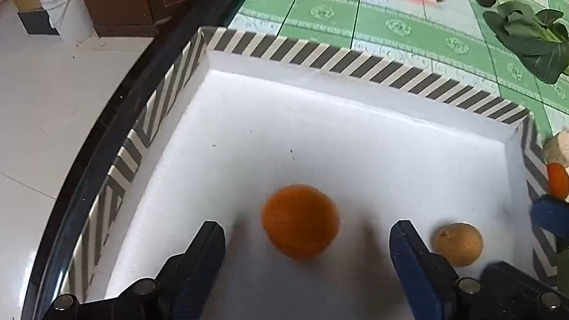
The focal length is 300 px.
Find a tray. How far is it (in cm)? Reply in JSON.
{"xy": [361, 61], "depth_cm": 17.3}
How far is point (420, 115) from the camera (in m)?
0.189
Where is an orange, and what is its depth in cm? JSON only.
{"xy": [300, 221], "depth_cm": 12.2}
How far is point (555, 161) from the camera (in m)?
0.180
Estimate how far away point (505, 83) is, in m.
0.227
